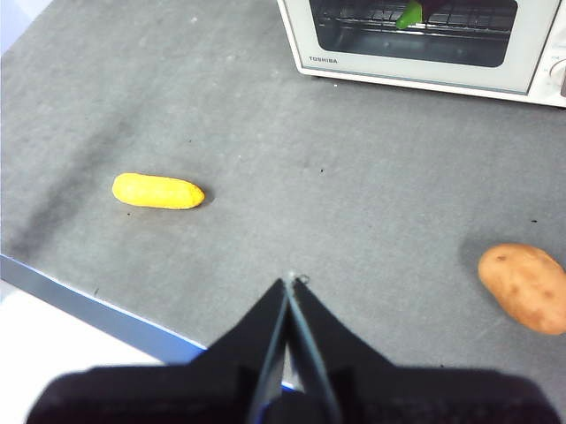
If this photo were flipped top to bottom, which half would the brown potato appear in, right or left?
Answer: right
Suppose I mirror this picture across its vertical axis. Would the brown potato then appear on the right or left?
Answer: left
